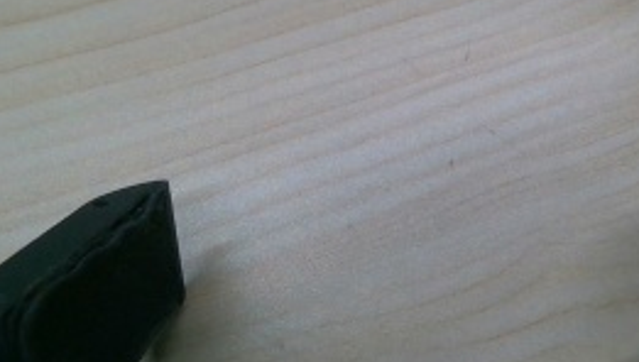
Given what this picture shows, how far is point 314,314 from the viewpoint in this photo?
0.316 ft

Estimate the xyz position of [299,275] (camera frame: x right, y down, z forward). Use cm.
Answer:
(-0.3, 1.7, 10.0)

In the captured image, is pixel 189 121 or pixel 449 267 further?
pixel 189 121

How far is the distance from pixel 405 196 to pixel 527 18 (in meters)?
0.055

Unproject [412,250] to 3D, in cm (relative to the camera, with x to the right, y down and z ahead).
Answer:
(1.8, 1.3, 9.9)

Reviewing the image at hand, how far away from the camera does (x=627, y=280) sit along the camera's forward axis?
9.1 cm

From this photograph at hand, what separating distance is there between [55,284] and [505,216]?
7.4cm

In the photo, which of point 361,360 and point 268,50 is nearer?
point 361,360

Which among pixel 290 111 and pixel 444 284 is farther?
pixel 290 111

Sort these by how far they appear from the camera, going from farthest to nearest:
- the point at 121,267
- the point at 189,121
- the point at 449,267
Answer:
the point at 189,121 > the point at 449,267 > the point at 121,267

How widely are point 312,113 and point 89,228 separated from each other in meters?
0.053

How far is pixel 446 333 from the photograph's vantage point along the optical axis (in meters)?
0.091

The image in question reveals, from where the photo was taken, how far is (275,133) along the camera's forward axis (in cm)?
11.4

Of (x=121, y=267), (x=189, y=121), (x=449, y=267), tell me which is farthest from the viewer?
(x=189, y=121)

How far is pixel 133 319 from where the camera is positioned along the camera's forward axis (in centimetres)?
7.8

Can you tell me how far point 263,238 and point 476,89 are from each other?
0.180 feet

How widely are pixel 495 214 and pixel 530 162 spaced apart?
14mm

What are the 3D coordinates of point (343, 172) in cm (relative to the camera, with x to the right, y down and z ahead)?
(0.5, -0.2, 10.8)

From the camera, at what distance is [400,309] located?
3.72 inches

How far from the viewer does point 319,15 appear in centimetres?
12.7

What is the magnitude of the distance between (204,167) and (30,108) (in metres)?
0.043

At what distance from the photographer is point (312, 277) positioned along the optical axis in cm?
9.9

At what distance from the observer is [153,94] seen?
12.2cm
